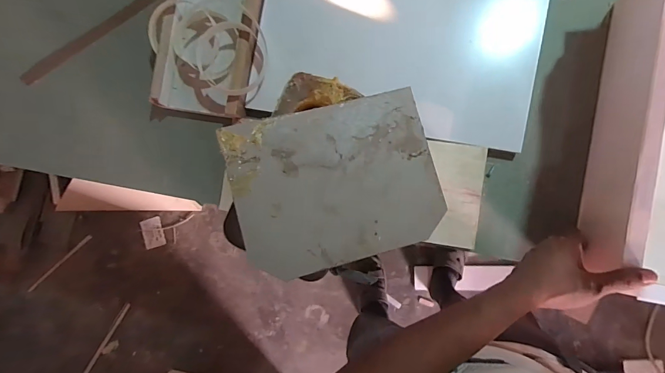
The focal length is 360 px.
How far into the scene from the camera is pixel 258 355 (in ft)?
4.78

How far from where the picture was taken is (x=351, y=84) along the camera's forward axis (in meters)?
0.56

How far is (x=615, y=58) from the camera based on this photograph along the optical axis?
0.50 metres

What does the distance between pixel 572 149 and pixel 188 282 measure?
1.48m

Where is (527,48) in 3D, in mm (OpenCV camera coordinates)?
(284, -201, 531)

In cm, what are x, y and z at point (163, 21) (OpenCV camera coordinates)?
(-27.1, -26.4, 58.5)

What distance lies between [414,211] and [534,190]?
0.33 meters

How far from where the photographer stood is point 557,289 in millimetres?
391

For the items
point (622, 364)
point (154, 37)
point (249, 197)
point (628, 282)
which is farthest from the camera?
point (622, 364)

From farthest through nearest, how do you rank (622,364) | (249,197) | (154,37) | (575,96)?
(622,364), (154,37), (575,96), (249,197)

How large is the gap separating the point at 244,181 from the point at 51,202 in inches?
71.66

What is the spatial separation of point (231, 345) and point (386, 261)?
0.72m

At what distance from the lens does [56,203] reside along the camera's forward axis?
1.65 meters

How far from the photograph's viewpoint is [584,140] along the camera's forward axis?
527mm

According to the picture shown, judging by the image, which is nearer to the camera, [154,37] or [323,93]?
[323,93]

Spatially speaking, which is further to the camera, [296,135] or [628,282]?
[628,282]

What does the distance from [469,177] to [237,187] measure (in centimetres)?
37.3

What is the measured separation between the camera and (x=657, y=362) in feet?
4.08

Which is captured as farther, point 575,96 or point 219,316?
point 219,316

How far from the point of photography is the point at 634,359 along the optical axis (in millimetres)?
1259

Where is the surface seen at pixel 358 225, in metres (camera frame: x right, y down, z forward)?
(0.020, 0.031, 0.290)

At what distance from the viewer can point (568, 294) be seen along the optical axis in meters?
0.39

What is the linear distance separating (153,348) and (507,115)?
5.563ft
